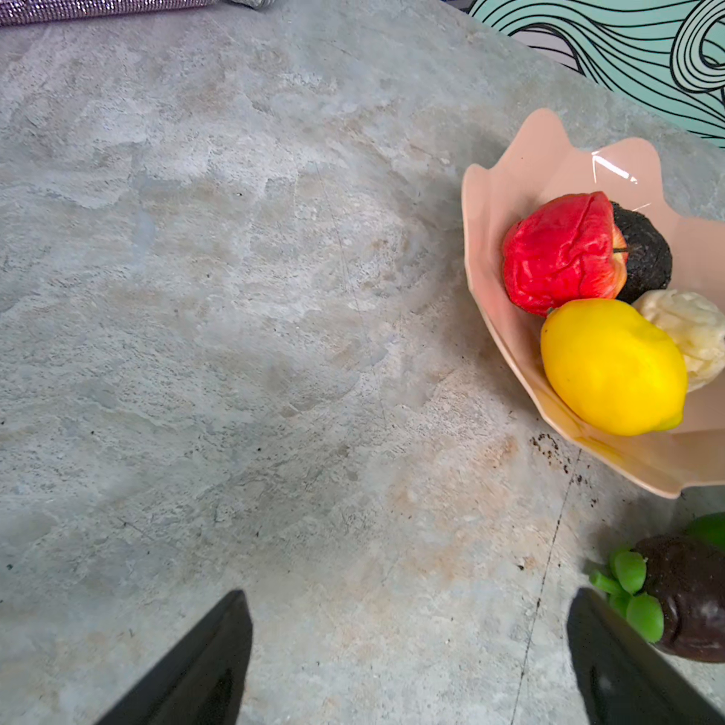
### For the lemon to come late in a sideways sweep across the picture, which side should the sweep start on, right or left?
left

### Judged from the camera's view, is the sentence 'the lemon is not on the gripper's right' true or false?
false

